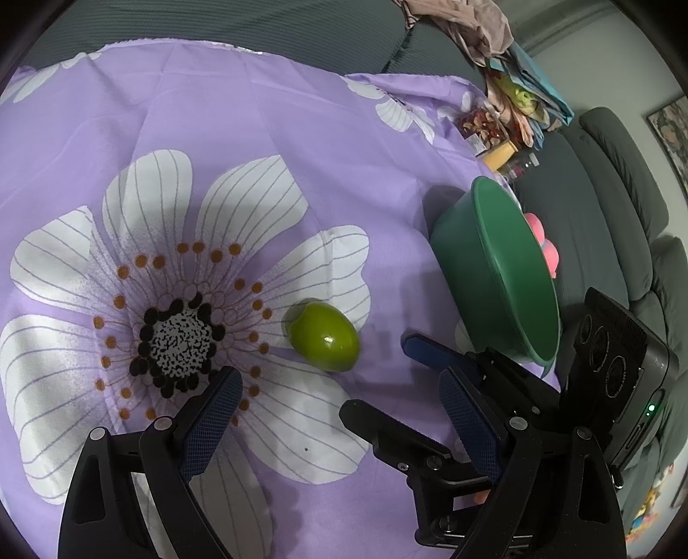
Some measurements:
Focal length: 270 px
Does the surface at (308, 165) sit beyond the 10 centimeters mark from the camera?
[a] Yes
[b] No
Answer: [a] Yes
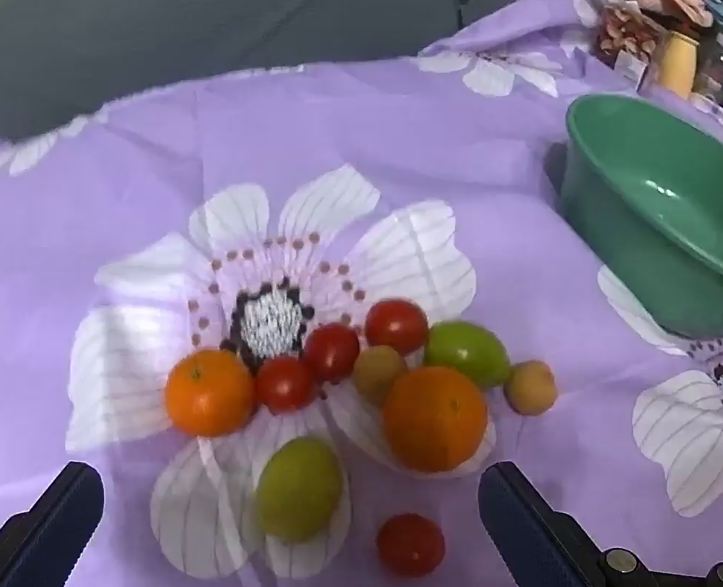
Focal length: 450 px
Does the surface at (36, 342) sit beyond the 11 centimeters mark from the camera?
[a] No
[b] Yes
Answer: [b] Yes
